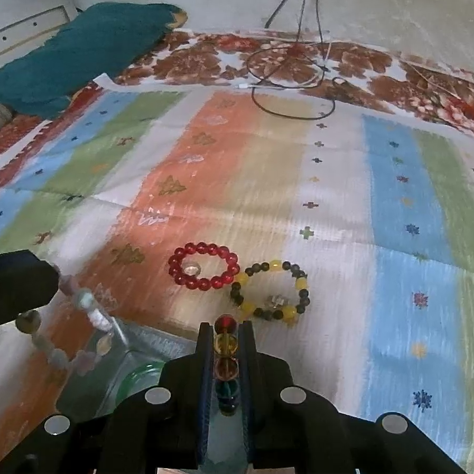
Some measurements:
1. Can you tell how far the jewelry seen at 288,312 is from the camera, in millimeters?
311 mm
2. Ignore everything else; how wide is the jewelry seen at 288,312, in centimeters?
8.0 cm
